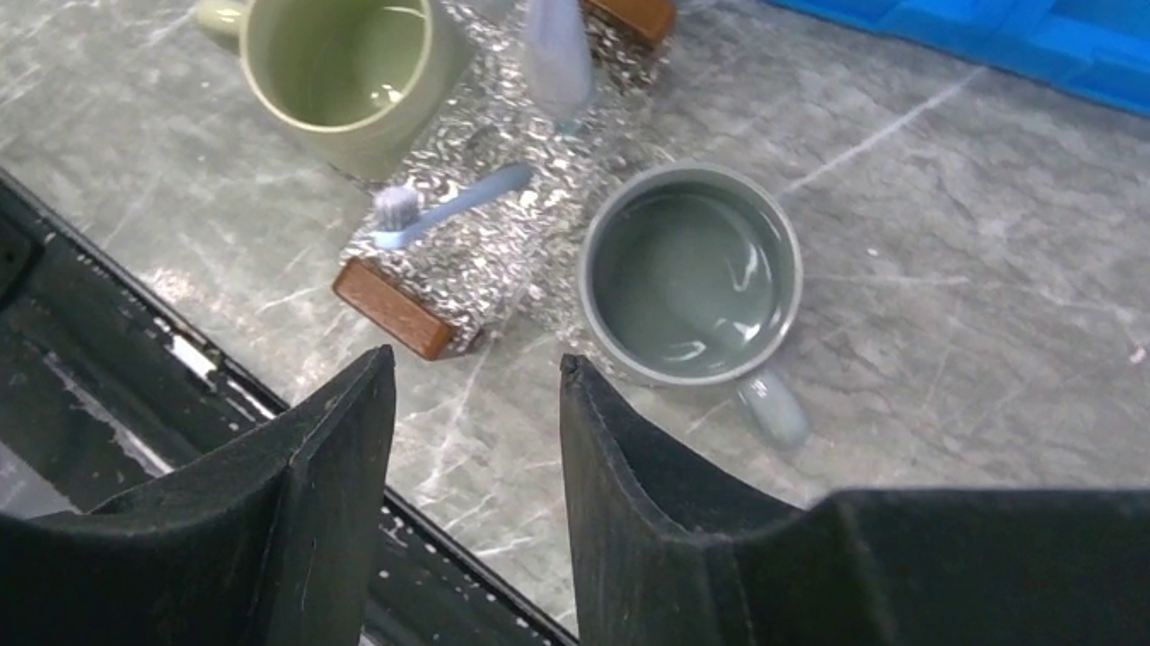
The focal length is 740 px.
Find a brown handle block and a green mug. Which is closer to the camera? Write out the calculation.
Brown handle block: pixel (364, 288), depth ≈ 33.2 cm
Green mug: pixel (354, 50), depth ≈ 41.2 cm
Comparison: 33.2 < 41.2
Closer: brown handle block
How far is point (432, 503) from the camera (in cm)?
40.1
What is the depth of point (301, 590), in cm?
8.1
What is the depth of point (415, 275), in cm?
33.8
